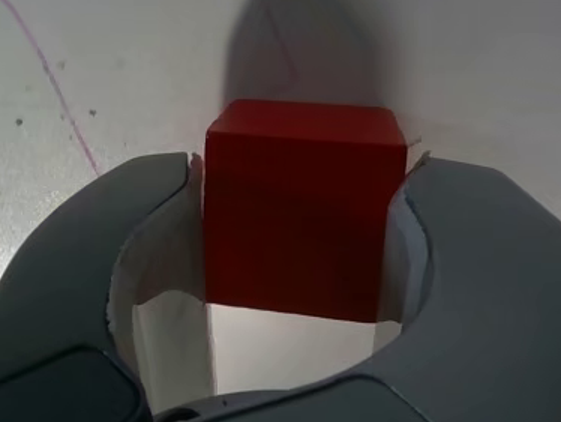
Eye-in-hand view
[request] For this image, determine the depth of the red cube at x=303, y=207.
(1) 11.6 centimetres
(2) 7.7 centimetres
(3) 3.4 centimetres
(4) 5.1 centimetres
[reply] 1
[request] How far away from the viewer does the spot at x=368, y=26 sit?
(1) 55.5 centimetres
(2) 27.9 centimetres
(3) 14.0 centimetres
[reply] 3
[request] How much further from the lens than the spot at x=143, y=226 is the spot at x=552, y=129?
(1) 5.6 centimetres
(2) 0.6 centimetres
(3) 1.3 centimetres
(4) 2.7 centimetres
[reply] 1
[request] Depth to the spot at x=230, y=407, please.
(1) 11.0 centimetres
(2) 6.2 centimetres
(3) 3.4 centimetres
(4) 19.8 centimetres
[reply] 2
